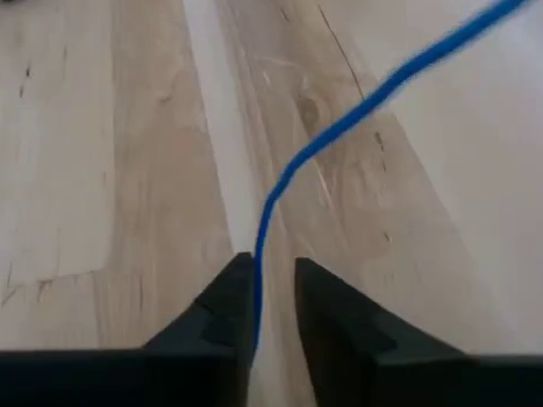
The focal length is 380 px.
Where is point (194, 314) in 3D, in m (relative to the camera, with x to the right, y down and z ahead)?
(-0.014, 0.020, 0.068)

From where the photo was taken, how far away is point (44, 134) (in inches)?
6.60

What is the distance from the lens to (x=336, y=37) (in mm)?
209

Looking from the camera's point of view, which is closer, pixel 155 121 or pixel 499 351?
pixel 499 351

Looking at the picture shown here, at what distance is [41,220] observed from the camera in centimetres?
14.6

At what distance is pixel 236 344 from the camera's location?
0.06m

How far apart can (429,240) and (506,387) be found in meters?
0.12

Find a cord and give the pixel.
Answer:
(256, 280)

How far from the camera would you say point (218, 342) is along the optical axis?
0.06 m

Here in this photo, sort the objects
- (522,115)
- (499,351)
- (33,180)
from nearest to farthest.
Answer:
(499,351), (33,180), (522,115)

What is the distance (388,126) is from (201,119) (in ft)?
0.28

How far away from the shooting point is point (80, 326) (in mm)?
126

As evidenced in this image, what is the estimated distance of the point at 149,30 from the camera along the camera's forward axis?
207 mm

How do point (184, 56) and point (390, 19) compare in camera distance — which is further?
point (390, 19)

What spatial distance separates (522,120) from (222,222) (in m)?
0.15

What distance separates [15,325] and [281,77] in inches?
6.23

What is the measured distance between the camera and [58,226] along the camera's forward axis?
0.475ft

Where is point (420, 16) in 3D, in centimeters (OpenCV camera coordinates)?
(8.4, -10.6, 22.0)
